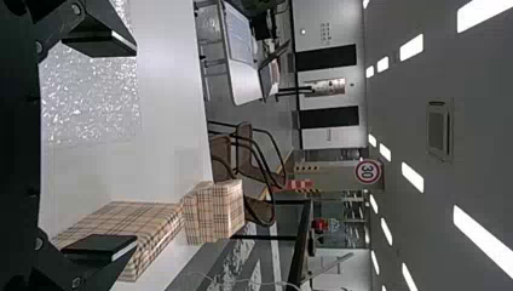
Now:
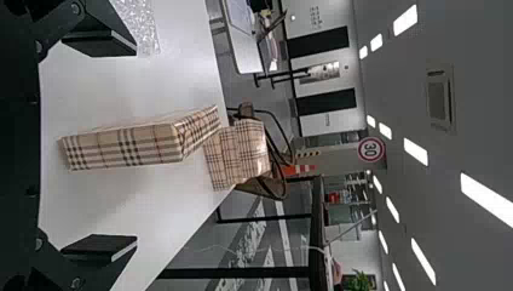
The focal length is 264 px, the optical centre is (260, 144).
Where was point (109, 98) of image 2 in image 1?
[89, 191]
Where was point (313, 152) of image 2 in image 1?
[312, 166]
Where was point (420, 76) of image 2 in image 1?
[422, 105]
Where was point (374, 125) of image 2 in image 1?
[375, 144]
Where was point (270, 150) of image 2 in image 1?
[262, 171]
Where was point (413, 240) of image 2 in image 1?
[404, 265]
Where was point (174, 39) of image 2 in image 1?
[162, 110]
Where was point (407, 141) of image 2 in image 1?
[405, 165]
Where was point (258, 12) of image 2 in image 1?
[262, 40]
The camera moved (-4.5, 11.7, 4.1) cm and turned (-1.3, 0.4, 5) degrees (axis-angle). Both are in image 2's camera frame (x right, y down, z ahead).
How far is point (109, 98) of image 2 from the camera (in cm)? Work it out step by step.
Match in image 1: (89, 191)
Lens distortion: small
Corrected for the turn = (89, 191) rotated by (1.3, -0.4, -5) degrees = (92, 200)
Parallax in y = 200 - 98 = 102 px
Pixels from centre = 200 - 144 = 56 px
Depth = (focal length * move down - pixels from centre * move ahead) / parallax = (264 * 11.7 - 56 * 4.1) / 102 = (3088.8 - 229.6) / 102 = 2859.2 / 102 = 28.0 cm
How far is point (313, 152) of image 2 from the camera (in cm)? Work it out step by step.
Match in image 1: (312, 166)
Lens distortion: small
Corrected for the turn = (312, 166) rotated by (1.3, -0.4, -5) degrees = (311, 155)
Parallax in y = 155 - 152 = 3 px, too small to triangulate
Estimated depth ≈ 778.6 cm
